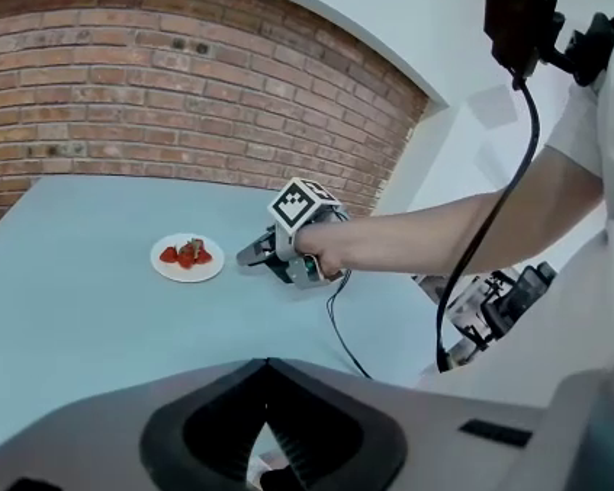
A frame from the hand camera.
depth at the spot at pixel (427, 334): 55 cm
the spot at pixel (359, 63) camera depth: 75 cm
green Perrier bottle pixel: Green Perrier bottle not visible
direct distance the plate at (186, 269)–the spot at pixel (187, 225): 18 cm
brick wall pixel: (137, 77)
